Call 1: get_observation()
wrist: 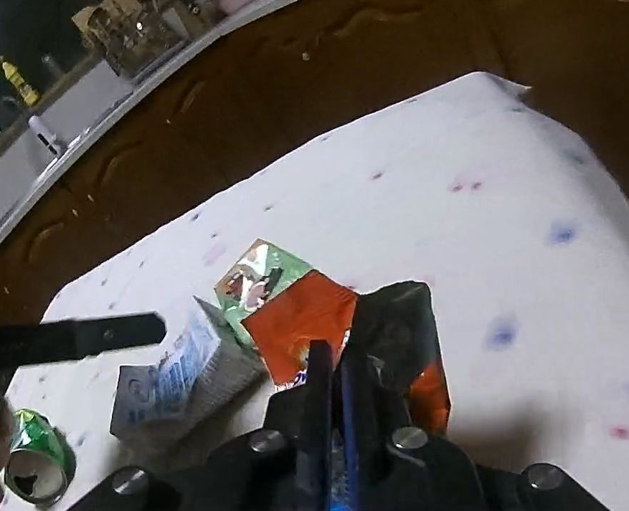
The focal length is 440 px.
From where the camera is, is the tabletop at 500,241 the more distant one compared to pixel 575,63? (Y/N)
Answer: N
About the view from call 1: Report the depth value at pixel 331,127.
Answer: 130.0 cm
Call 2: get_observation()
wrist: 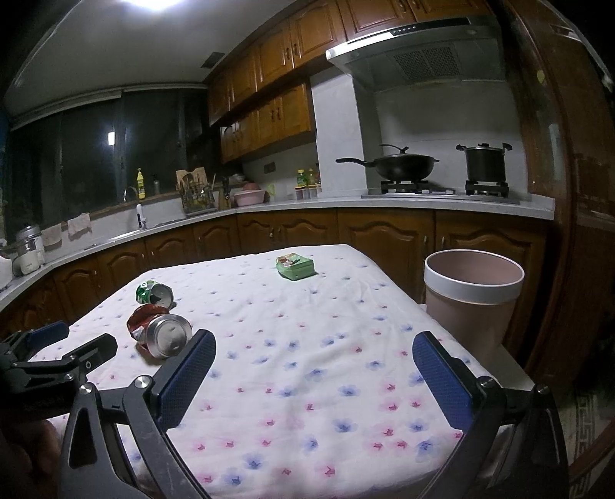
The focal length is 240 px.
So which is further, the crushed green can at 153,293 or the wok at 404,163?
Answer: the wok
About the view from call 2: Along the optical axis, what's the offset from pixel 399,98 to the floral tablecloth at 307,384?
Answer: -96.6 cm
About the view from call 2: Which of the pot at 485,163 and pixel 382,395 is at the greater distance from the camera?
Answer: the pot at 485,163
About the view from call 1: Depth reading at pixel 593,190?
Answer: 21.8 cm
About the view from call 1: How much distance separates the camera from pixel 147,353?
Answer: 34.9 cm
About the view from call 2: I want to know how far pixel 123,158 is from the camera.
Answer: 146.4 cm
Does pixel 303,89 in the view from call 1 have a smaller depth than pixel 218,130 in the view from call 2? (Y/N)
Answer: Y
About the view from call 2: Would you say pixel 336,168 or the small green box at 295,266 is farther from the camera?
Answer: pixel 336,168
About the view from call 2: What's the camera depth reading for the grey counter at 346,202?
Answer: 103.0 cm
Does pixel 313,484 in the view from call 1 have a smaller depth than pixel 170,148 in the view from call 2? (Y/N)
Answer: Y
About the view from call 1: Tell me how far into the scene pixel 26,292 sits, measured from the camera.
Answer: 122.7 cm
